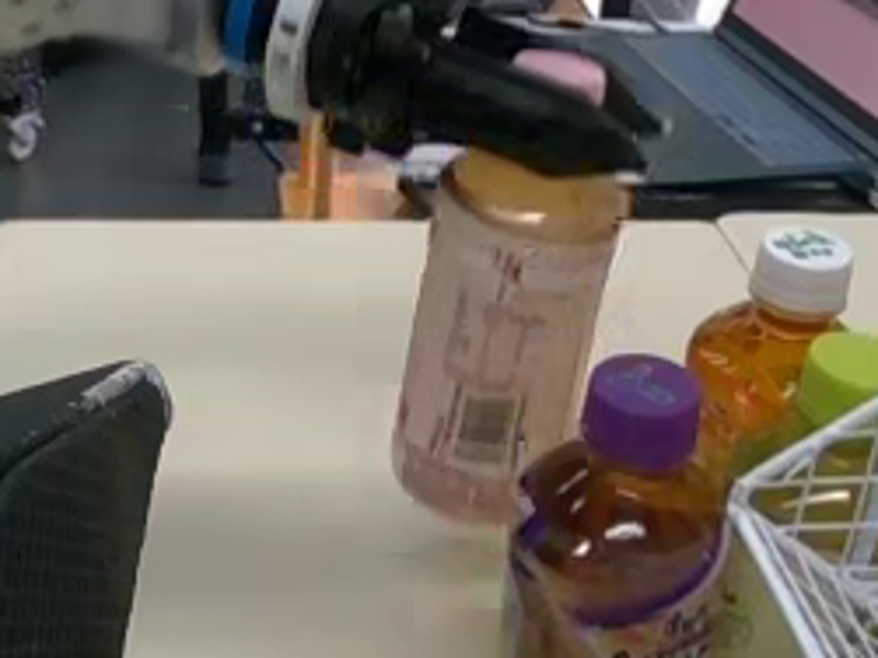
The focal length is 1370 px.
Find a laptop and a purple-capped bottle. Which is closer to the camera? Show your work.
Laptop: pixel (862, 1), depth ≈ 122.6 cm
Purple-capped bottle: pixel (613, 551), depth ≈ 34.8 cm
Comparison: 34.8 < 122.6
Closer: purple-capped bottle
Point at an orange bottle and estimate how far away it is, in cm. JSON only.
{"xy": [746, 351], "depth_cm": 42.8}
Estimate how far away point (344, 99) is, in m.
0.404
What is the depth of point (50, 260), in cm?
66.5
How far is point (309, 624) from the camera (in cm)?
47.5
